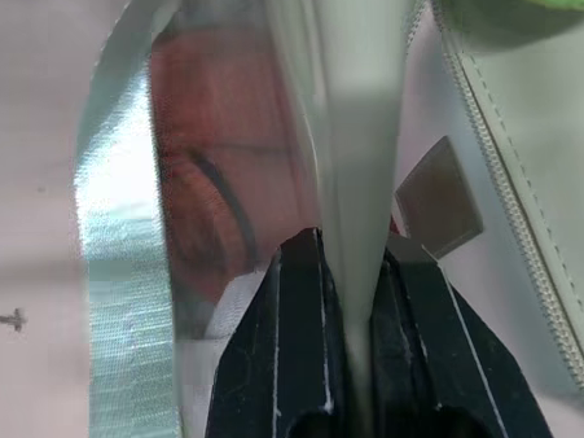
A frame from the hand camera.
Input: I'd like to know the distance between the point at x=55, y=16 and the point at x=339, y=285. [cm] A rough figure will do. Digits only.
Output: 22
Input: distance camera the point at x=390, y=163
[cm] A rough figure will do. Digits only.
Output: 7
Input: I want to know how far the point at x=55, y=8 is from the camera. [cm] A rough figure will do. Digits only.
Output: 23
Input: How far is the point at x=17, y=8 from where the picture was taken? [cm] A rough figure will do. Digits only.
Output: 22
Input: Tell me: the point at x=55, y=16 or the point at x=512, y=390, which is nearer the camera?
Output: point at x=512, y=390
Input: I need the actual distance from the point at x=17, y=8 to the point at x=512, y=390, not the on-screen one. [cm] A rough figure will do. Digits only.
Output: 25
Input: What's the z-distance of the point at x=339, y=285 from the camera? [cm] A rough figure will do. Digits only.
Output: 7
